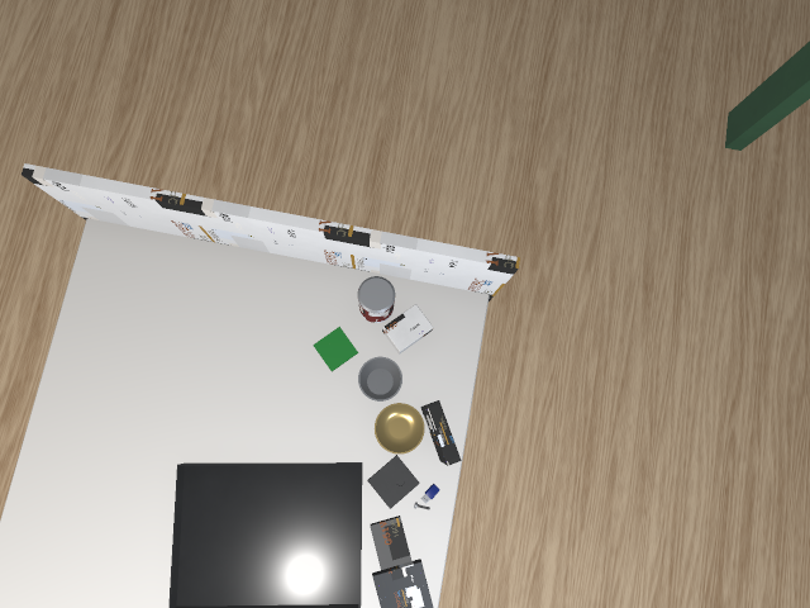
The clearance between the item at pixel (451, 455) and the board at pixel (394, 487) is 5 centimeters.
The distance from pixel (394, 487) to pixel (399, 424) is 11 centimeters.
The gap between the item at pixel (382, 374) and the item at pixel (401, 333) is 3 centimeters.
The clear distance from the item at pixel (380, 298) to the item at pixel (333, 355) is 5 centimeters.
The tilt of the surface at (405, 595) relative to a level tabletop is 14 degrees.
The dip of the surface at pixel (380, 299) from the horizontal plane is 0 degrees.
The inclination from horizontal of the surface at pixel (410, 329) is 0 degrees.
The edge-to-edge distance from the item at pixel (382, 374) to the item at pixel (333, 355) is 4 centimeters.
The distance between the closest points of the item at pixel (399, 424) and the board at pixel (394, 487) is 1 centimeter.
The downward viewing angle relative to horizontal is 79 degrees.
